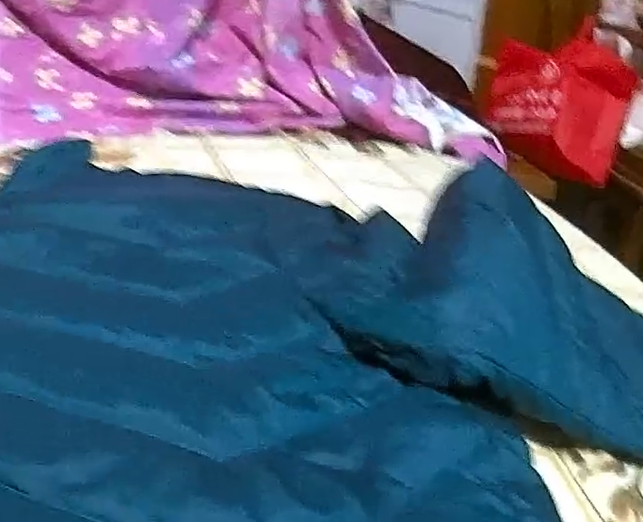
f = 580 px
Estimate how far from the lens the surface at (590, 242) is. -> Its depth is about 64.1 centimetres.
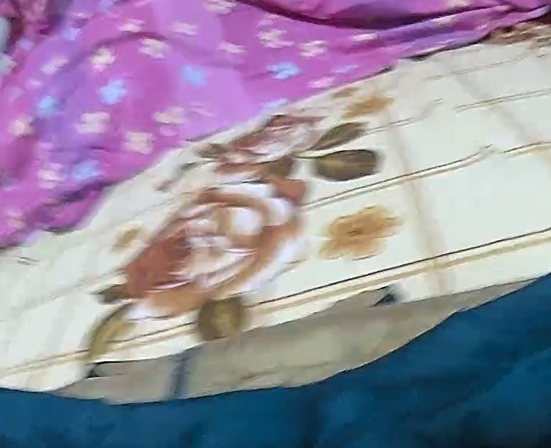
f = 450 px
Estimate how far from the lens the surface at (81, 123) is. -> Its depth is about 62.1 centimetres.
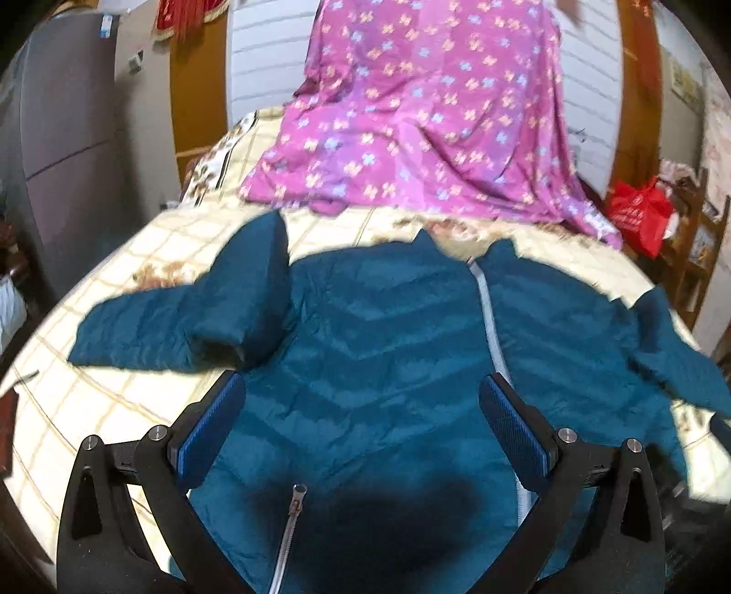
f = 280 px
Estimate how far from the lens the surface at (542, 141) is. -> Its depth is about 70.2 centimetres.
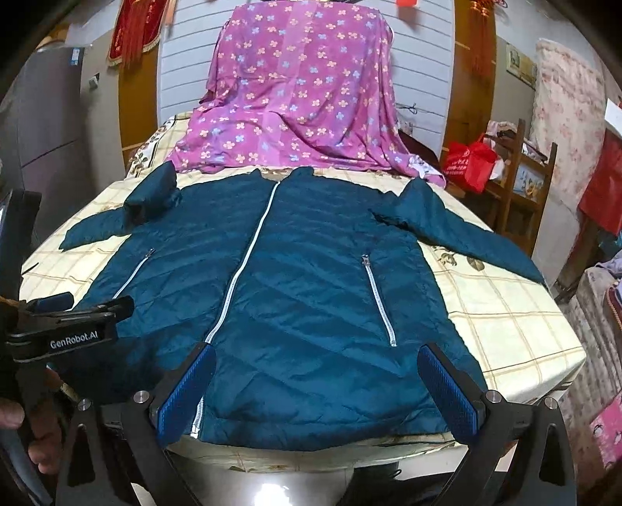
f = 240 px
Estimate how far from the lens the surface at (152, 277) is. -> Its depth is about 28.7 centimetres.
